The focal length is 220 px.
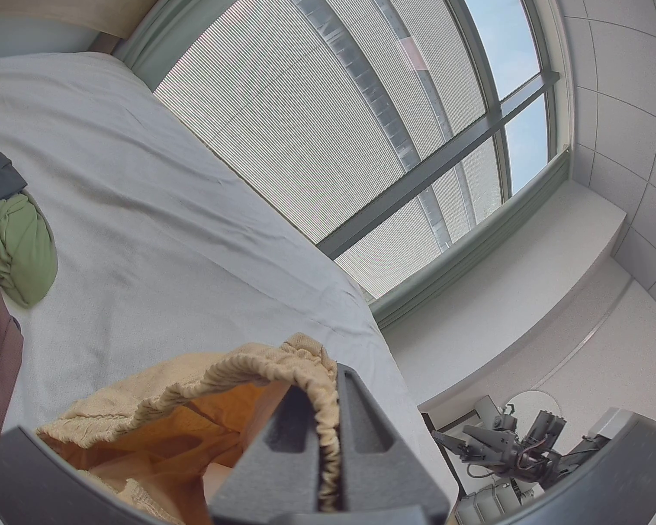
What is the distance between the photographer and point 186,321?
0.322m

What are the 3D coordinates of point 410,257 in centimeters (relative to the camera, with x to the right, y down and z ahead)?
(67.8, -4.0, 179.6)

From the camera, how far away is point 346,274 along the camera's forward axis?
1.614 meters

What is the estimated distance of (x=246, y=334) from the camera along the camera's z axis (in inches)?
16.65

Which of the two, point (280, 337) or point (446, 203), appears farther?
point (446, 203)

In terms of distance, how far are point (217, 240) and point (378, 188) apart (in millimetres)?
1198

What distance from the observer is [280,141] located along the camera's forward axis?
1.075 m

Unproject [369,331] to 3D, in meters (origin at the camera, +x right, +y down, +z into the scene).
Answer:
(0.225, 0.371, 1.177)

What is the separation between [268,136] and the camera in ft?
3.406

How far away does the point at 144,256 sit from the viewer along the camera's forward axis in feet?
1.024

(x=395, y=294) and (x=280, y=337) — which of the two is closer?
(x=280, y=337)

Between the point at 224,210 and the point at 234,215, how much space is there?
0.160 feet

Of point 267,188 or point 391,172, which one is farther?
point 391,172

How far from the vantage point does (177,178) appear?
1.700 feet

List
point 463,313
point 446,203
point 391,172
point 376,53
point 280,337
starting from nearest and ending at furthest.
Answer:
point 280,337 → point 376,53 → point 391,172 → point 446,203 → point 463,313

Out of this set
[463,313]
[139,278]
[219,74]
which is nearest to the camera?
[139,278]

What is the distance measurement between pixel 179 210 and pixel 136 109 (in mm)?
458

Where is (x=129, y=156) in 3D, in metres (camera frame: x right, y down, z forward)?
(-0.464, -0.242, 0.378)

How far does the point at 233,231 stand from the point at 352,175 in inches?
37.26

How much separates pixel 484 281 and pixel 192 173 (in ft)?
7.550

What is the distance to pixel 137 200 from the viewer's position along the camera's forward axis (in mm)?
348

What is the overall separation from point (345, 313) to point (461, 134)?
146.6cm

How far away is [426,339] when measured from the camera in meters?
1.902
